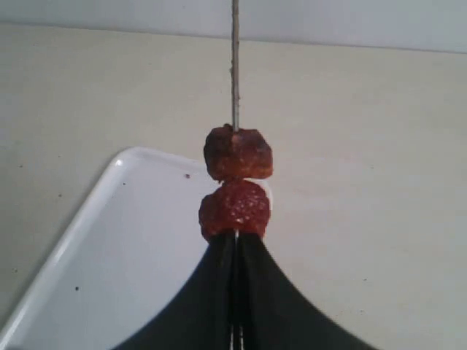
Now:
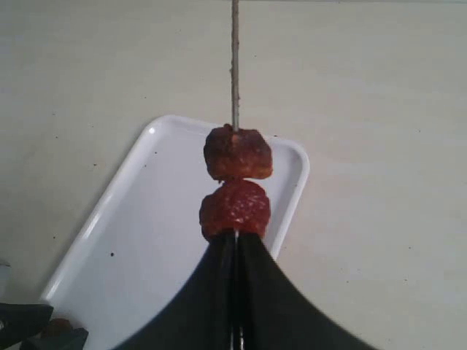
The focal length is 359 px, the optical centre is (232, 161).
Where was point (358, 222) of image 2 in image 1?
[319, 254]
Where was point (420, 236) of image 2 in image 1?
[374, 268]
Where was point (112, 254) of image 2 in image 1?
[76, 288]
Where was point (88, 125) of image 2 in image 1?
[55, 155]
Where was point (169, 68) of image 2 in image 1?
[140, 100]
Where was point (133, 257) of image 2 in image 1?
[99, 292]
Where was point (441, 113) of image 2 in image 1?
[391, 152]
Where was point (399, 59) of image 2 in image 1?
[355, 100]
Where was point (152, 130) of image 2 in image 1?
[120, 162]
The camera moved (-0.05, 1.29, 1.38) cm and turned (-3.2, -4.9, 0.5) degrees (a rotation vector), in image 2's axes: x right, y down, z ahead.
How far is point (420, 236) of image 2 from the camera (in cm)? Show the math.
Same point in image 1: (374, 268)
Lens distortion: small
With the camera's turn undone = (374, 268) rotated by (3.2, 4.9, -0.5) degrees = (409, 249)
Parallax in y = 249 - 236 = 13 px
Pixels from centre = 249 - 161 = 88 px
Depth = (focal length × move down - pixels from centre × move ahead) / parallax = (359 × 1.29 - 88 × 1.38) / 13 = (463.11 - 121.44) / 13 = 341.67 / 13 = 26.3 cm
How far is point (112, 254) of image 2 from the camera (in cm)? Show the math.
Same point in image 1: (76, 288)
Lens distortion: small
With the camera's turn undone = (76, 288) rotated by (3.2, 4.9, -0.5) degrees = (115, 263)
Parallax in y = 263 - 254 = 9 px, too small to triangulate
Estimated depth ≈ 34.7 cm
